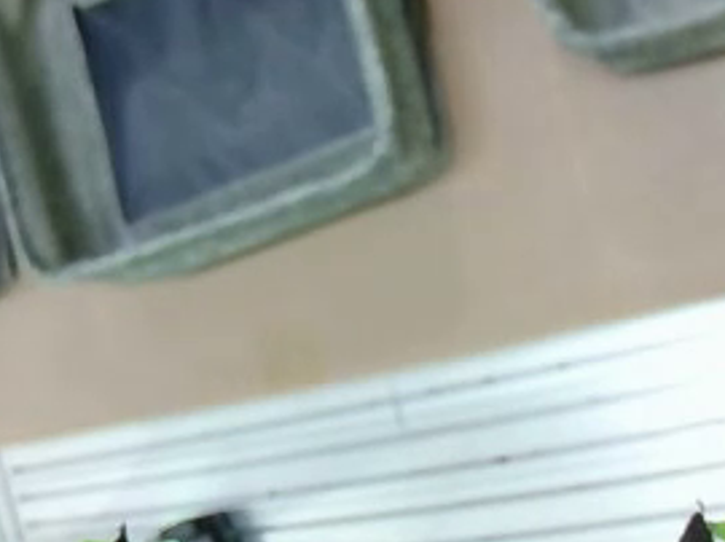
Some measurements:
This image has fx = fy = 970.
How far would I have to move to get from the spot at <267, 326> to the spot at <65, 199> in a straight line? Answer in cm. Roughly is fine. Approximately 17 centimeters.
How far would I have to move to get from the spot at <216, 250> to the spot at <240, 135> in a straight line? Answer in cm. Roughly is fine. Approximately 7 centimeters.
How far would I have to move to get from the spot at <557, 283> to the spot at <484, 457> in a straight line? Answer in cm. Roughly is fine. Approximately 23 centimeters.
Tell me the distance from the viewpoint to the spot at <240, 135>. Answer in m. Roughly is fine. The camera is 0.62 meters from the spot at <240, 135>.
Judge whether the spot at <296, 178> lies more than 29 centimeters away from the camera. yes
